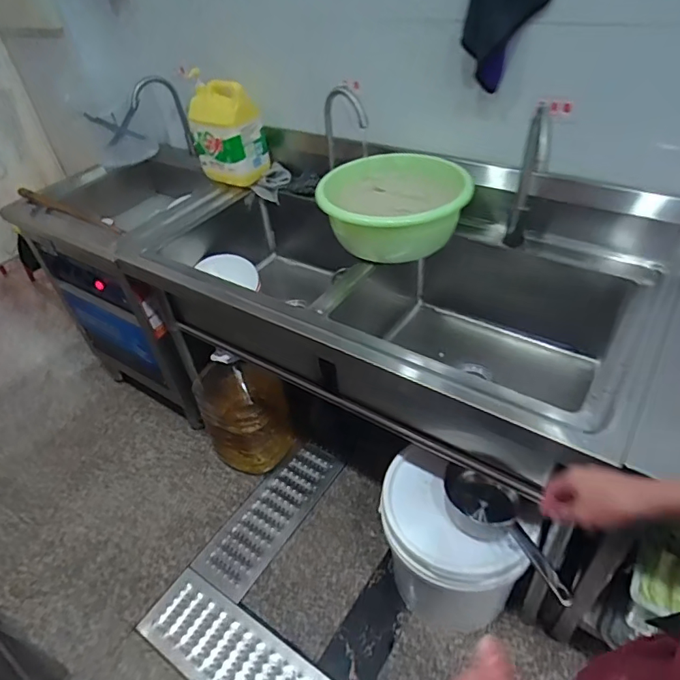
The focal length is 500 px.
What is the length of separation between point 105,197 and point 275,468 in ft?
4.01

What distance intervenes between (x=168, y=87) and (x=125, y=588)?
149.8cm

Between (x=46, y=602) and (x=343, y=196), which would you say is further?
(x=46, y=602)

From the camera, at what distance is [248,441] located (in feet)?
5.21

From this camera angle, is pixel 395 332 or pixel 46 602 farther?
pixel 46 602

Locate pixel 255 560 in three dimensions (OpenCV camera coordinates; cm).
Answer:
(-24.5, 64.1, 144.6)

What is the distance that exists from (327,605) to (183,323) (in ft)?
2.82

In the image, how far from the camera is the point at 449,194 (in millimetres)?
1164

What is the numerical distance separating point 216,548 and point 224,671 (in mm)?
328

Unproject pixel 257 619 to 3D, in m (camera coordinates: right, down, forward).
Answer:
(-0.221, 0.748, 1.332)

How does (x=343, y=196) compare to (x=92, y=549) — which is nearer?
(x=343, y=196)

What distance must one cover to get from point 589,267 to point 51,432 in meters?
1.91

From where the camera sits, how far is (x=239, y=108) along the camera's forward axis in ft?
4.38

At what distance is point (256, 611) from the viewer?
4.416ft

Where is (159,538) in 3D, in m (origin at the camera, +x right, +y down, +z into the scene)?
(-0.556, 0.611, 1.536)

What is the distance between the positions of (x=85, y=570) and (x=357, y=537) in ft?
2.67

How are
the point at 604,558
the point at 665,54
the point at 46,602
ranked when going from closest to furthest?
the point at 665,54
the point at 604,558
the point at 46,602

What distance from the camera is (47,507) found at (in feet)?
5.50

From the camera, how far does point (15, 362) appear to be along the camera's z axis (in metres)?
2.33

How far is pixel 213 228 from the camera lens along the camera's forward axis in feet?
5.16

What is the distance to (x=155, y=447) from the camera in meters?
1.81

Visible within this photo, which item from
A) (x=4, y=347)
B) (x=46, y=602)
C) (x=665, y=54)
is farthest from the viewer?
(x=4, y=347)

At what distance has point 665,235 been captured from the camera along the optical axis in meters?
1.03
